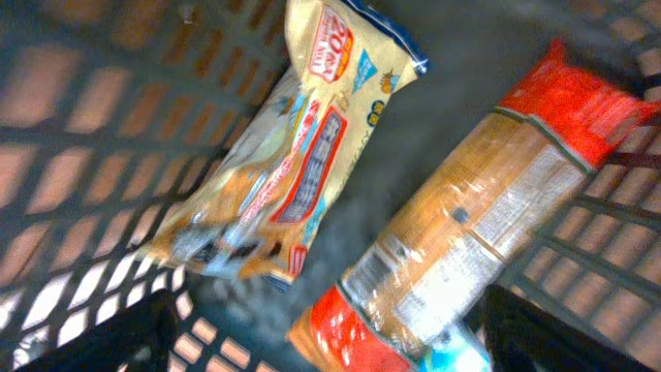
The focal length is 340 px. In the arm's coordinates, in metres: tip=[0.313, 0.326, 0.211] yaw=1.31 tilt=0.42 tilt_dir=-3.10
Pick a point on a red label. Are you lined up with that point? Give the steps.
Red label: pixel (334, 39)
Where the gripper would land: (360, 214)
Error right in the picture: about -0.013 m
Error up in the picture: about 0.115 m
Picture right, in the arm's axes = (cos(yaw), sin(yaw)) = (cos(1.31), sin(1.31)) = (0.258, 0.966)
Picture up, in the arm's axes = (-sin(yaw), cos(yaw)) = (-0.966, 0.258)
Move = error right * picture right + error up * picture up = -0.013 * (0.258, 0.966) + 0.115 * (-0.966, 0.258) = (-0.114, 0.017) m
Target = tip + move = (0.313, 0.326) + (-0.114, 0.017) = (0.199, 0.343) m
Distance to move = sqrt((-0.114)^2 + 0.017^2) = 0.115 m
Lined up (within 0.02 m)? 0.115 >= 0.02, so no
